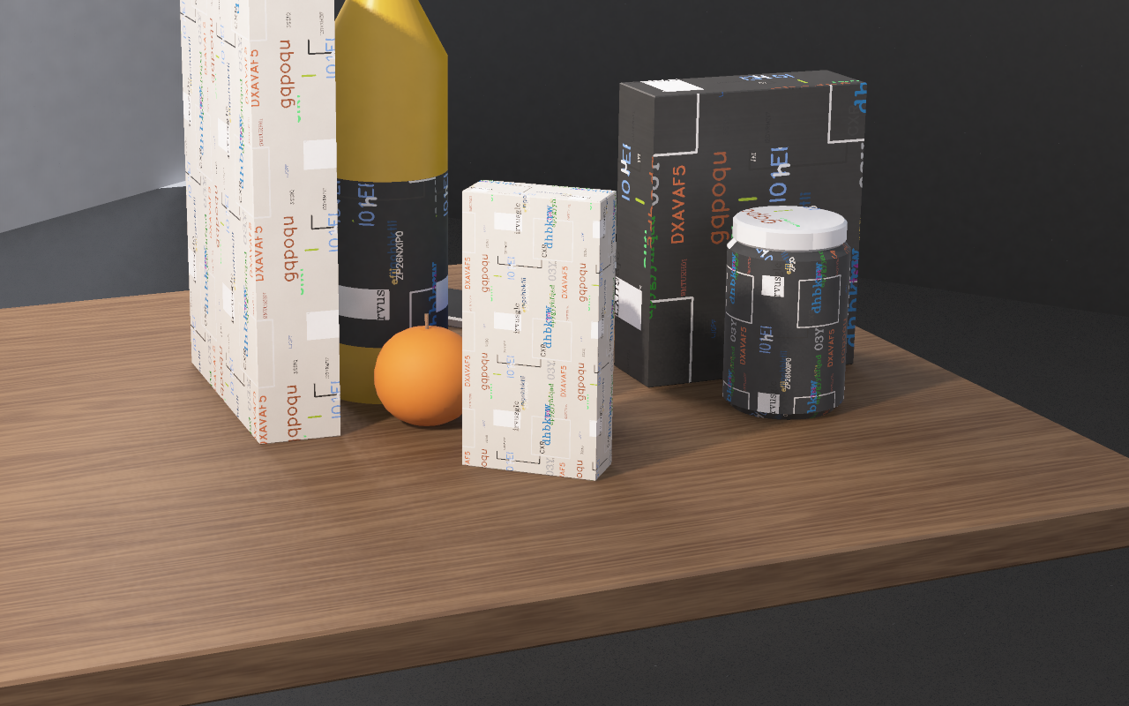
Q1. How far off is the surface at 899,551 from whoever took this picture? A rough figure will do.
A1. 1.4m

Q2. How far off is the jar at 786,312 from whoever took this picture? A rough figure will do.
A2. 1.6m

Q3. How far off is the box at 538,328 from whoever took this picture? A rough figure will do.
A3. 1.5m

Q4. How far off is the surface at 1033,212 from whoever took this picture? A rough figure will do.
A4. 5.2m

